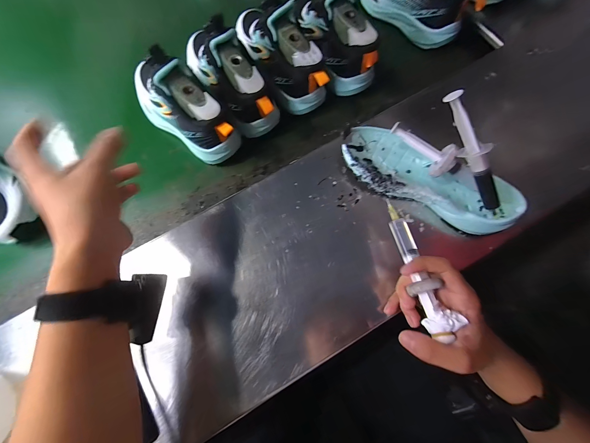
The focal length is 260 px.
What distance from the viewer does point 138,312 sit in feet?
0.836

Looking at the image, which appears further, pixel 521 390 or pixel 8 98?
pixel 8 98

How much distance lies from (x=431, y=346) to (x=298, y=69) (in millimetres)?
376

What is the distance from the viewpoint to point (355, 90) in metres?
0.405

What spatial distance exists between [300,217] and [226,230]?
0.325ft

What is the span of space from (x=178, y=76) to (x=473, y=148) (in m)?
0.351

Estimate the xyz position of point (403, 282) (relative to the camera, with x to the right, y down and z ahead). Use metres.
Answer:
(0.114, 0.063, 0.270)

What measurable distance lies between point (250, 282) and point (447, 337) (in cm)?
21.3

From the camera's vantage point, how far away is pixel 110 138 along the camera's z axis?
0.227m

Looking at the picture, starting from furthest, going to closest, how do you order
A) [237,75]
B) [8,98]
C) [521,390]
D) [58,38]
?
[58,38] > [8,98] > [237,75] > [521,390]

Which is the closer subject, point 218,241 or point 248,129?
point 218,241

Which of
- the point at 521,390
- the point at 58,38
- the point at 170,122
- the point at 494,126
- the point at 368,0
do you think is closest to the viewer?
the point at 521,390

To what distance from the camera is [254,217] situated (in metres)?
0.343

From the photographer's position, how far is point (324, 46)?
1.286 feet

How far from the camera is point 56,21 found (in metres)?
0.649

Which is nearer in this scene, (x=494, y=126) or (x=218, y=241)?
(x=218, y=241)

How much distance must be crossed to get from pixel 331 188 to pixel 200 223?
0.599 feet

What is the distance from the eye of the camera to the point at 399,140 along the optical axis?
0.339m

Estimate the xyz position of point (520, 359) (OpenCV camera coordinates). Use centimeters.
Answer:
(22.3, 13.6, 25.5)

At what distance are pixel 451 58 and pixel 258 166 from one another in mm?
383

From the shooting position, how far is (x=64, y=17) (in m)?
0.656

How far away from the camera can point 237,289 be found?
0.317 m

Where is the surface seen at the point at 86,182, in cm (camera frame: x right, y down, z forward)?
(-17.0, -3.2, 21.0)
